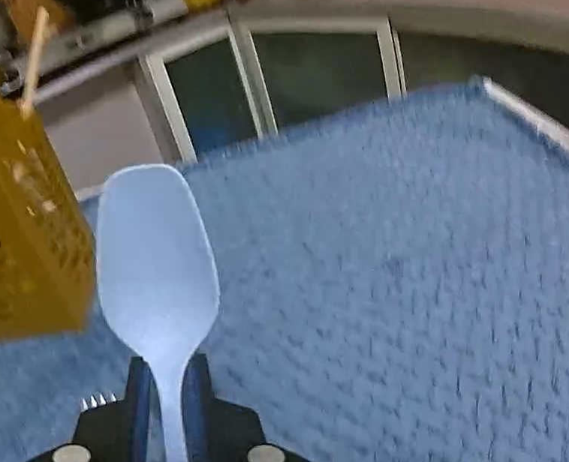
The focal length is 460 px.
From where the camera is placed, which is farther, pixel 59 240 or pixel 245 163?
pixel 245 163

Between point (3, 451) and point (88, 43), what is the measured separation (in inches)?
44.47

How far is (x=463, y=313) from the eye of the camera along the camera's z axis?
0.748 ft

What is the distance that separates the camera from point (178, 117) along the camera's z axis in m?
1.264

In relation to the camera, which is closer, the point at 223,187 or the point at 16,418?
the point at 16,418

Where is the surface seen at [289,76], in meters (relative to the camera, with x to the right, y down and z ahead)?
(0.029, -0.443, 1.288)

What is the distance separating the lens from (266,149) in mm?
416

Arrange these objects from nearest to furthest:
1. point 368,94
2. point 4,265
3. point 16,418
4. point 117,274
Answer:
1. point 117,274
2. point 16,418
3. point 4,265
4. point 368,94

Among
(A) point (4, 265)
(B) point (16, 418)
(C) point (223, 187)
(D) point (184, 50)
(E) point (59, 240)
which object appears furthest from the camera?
(D) point (184, 50)

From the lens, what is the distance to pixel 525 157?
13.07 inches

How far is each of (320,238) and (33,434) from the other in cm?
20.9

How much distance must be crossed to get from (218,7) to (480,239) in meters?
1.299

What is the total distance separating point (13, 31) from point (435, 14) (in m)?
1.063

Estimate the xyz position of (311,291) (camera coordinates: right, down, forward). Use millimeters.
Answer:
(16, 34, 262)

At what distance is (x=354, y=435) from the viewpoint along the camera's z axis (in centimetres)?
18.5

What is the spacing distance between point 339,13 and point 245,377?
3.243 ft

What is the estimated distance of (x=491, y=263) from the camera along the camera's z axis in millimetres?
252

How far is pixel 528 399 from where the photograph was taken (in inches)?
7.09

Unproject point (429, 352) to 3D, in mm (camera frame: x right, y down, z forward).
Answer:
(73, 57, 214)

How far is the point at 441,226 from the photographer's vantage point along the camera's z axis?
11.36 inches

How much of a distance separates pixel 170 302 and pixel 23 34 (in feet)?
5.301

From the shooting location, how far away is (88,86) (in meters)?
1.103

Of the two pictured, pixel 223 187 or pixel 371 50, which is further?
pixel 371 50
